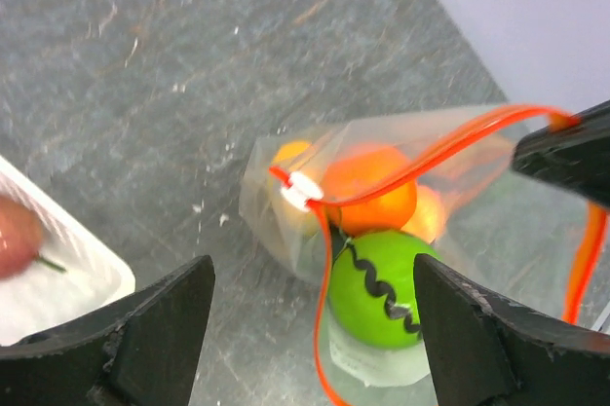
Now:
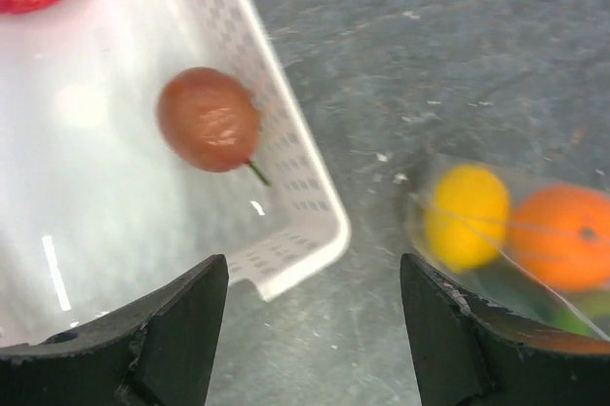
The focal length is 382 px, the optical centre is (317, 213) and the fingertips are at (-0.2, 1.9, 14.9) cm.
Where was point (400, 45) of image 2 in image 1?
[177, 114]
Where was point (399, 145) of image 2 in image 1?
[209, 192]
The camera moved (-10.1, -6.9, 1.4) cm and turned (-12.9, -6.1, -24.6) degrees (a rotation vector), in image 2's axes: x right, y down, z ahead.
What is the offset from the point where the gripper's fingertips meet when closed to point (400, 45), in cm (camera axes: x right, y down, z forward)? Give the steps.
In image 1: (177, 114)
Lens distortion: small
Without the rotation = (177, 114) rotated by (12.9, 6.1, 24.6) degrees = (285, -25)
Shift in x = 285 - 400 = -115 px
Pixels from centre = 285 - 317 = -32 px
Depth = (focal length * move right - pixels from centre * move ahead) / shift = (382 * (-10.1) - (-32) * 1.4) / (-115) = (-3858.2 - (-44.8)) / (-115) = -3813.4 / (-115) = 33.2 cm
Right of the camera ≈ 7.2 cm
Down from the camera ≈ -14.8 cm
From the fingertips = (right, down, depth) - fingertips = (7.2, -14.8, 33.2) - (-0.2, 1.9, 14.9) = (7.4, -16.7, 18.3) cm
Would the fingertips close on that exact spot? no
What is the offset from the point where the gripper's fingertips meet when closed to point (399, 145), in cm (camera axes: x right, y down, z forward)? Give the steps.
In image 1: (209, 192)
Lens distortion: small
Without the rotation = (209, 192) rotated by (12.9, 6.1, 24.6) degrees = (284, 71)
Shift in x = 284 - 399 = -115 px
Pixels from centre = 284 - 317 = -33 px
Depth = (focal length * move right - pixels from centre * move ahead) / shift = (382 * (-10.1) - (-33) * 1.4) / (-115) = (-3858.2 - (-46.2)) / (-115) = -3812 / (-115) = 33.1 cm
Right of the camera = (x - centre x) * depth / focal length = (399 - 317) * 33.1 / 382 = 7.1 cm
Down from the camera = (y - centre y) * depth / focal length = (145 - 213) * 33.1 / 382 = -5.9 cm
From the fingertips = (right, down, depth) - fingertips = (7.1, -5.9, 33.1) - (-0.2, 1.9, 14.9) = (7.3, -7.8, 18.2) cm
Would the fingertips close on that exact spot? no
